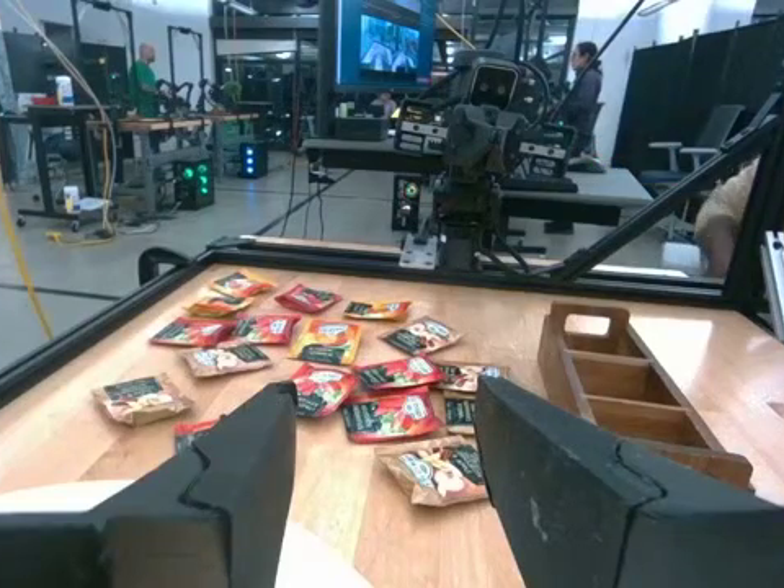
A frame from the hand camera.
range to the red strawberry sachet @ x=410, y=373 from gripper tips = 37.6 centimetres
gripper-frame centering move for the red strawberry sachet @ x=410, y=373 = 5.9 centimetres to the right, 17.0 centimetres down
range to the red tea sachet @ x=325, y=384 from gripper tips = 35.1 centimetres
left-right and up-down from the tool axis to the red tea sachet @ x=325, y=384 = 1.7 centimetres to the left, 16.9 centimetres down
